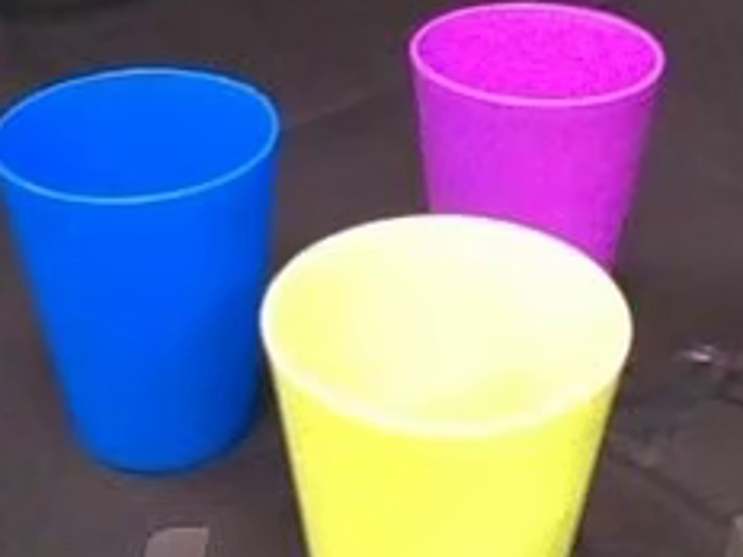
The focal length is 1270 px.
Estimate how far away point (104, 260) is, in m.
0.259
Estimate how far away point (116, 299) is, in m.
0.265
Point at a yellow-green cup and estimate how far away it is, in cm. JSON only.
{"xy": [443, 468], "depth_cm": 19.4}
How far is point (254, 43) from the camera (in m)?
0.525
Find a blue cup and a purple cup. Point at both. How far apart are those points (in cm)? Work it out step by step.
Blue cup: at (136, 260), depth ~ 25.9 cm
Purple cup: at (539, 126), depth ~ 29.6 cm
Difference across the image ~ 9.2 cm
Depth difference = 29.6 - 25.9 = 3.7 cm
Distance = sqrt(difference across the image**2 + depth difference**2) = sqrt(9.2**2 + 3.7**2) = 9.9 cm
